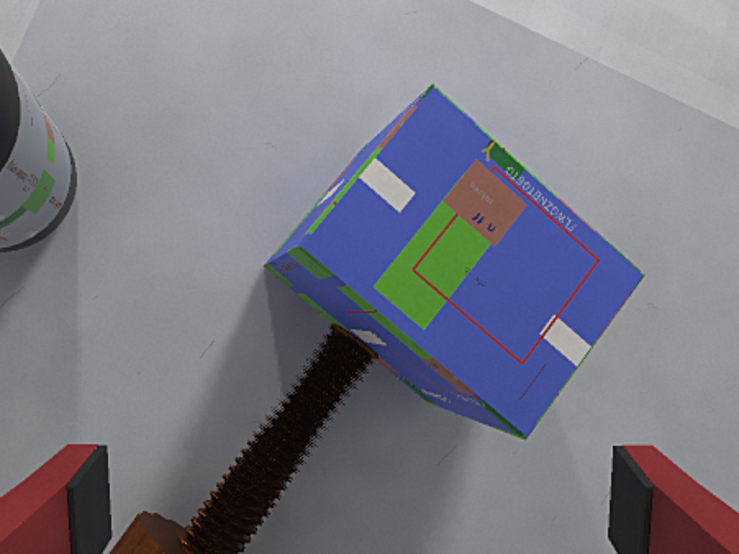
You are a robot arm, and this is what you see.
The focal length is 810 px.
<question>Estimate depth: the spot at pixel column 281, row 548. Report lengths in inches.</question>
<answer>11.1 in.</answer>
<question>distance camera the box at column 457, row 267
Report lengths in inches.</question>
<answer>8.1 in.</answer>
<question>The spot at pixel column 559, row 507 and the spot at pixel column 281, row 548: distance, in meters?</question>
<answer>0.105 m.</answer>
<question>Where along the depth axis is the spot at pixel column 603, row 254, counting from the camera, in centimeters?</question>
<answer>21.5 cm.</answer>
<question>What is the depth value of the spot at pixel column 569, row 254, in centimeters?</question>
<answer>21.3 cm.</answer>
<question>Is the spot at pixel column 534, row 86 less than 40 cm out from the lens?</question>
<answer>Yes.</answer>
